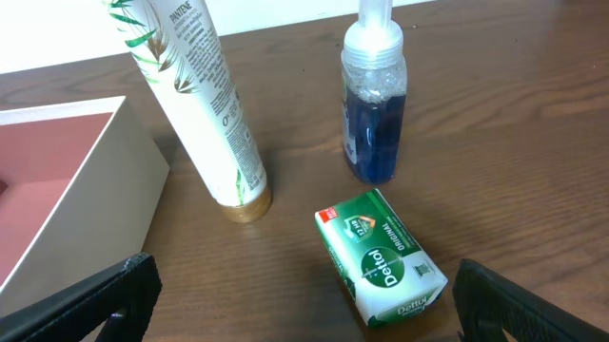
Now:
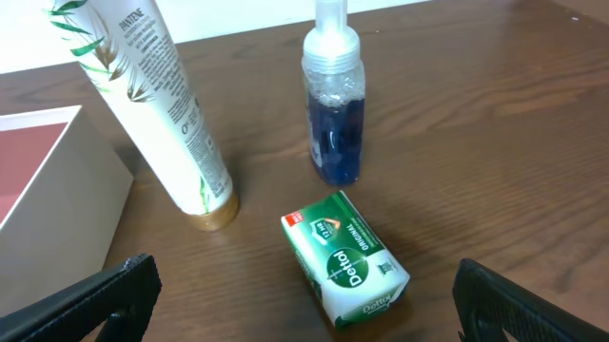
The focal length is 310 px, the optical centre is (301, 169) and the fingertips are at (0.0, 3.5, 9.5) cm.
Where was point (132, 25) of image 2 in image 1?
[181, 17]
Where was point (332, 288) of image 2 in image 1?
[366, 287]
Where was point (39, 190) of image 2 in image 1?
[86, 179]
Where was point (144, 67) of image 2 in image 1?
[190, 59]
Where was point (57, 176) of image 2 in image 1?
[102, 166]
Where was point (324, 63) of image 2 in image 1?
[365, 57]
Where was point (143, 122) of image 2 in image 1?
[187, 112]
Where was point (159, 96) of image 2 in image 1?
[203, 88]
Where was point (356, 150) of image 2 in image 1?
[393, 148]
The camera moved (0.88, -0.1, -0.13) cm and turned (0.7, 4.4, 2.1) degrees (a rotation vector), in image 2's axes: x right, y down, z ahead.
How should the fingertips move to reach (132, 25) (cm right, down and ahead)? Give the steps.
Match in image 1: (181, 17)
Lens distortion: small
Corrected for the turn = (181, 17) rotated by (-0.7, -4.4, -2.1) degrees = (148, 22)
Disparity in x = 148 - 132 = 16 px
Pixels from centre = 148 - 301 = -153 px
Depth = (focal length × move right - pixels from centre × move ahead) / disparity = (310 × 0.88 - (-153) × (-0.13)) / 16 = (272.8 - 19.89) / 16 = 252.91 / 16 = 15.8 cm
Right of the camera ≈ -8.7 cm
Down from the camera ≈ -7.5 cm
From the fingertips = (right, down, depth) - fingertips = (-8.7, -7.5, 15.8) - (0.0, 3.5, 9.5) = (-8.7, -11.0, 6.3) cm
If I closed now, would that point be between the fingertips? no
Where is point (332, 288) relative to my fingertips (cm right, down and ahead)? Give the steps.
Match in image 1: (366, 287)
Lens distortion: small
Corrected for the turn = (366, 287) rotated by (-0.7, -4.4, -2.1) degrees = (346, 288)
Disparity in x = 346 - 332 = 14 px
Pixels from centre = 346 - 301 = 45 px
Depth = (focal length × move right - pixels from centre × move ahead) / disparity = (310 × 0.88 - 45 × (-0.13)) / 14 = (272.8 - (-5.85)) / 14 = 278.65 / 14 = 19.9 cm
Right of the camera = (x - centre x) × depth / focal length = (332 - 301) × 19.9 / 310 = 2.0 cm
Down from the camera = (y - centre y) × depth / focal length = (288 - 169) × 19.9 / 310 = 7.6 cm
From the fingertips = (right, down, depth) - fingertips = (2.0, 7.6, 19.9) - (0.0, 3.5, 9.5) = (2.0, 4.1, 10.4) cm
If I closed now, would that point be between the fingertips? no
